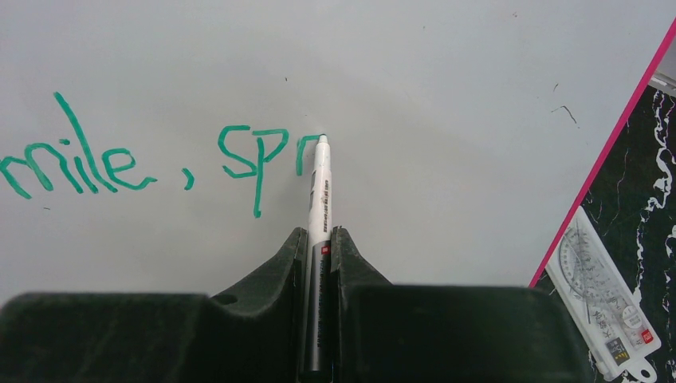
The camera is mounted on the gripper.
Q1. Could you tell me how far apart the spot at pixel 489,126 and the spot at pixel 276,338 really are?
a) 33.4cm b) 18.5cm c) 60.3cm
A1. b

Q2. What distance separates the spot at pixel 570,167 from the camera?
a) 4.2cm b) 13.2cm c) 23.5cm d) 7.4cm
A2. c

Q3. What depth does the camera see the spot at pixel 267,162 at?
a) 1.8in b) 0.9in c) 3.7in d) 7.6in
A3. d

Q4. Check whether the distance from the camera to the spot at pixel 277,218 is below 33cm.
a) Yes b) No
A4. a

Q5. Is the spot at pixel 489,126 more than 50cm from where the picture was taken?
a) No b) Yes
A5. a

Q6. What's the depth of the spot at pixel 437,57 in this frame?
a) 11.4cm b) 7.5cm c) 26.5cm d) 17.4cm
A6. d

